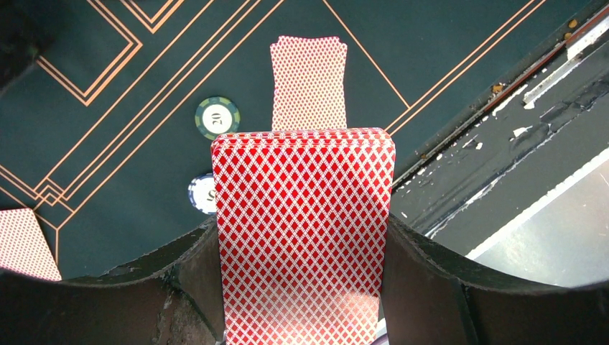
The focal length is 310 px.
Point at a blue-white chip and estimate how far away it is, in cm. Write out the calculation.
Position in the image: (202, 187)
Edges: (201, 176), (202, 212)
Apparent size = √((202 - 201)² + (212 - 176)²) = 36 px
True size ≈ 3.5 cm
Distance = focal length · true size / apparent size = 310 · 3.5 / 36 = 30.1 cm
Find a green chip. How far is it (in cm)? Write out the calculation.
Position in the image: (216, 115)
Edges: (196, 124), (237, 109)
Apparent size = √((237 - 196)² + (124 - 109)²) = 44 px
True size ≈ 4.0 cm
Distance = focal length · true size / apparent size = 310 · 4.0 / 44 = 28.2 cm
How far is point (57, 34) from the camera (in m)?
0.263
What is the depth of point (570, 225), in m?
0.353
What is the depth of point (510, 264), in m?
0.362
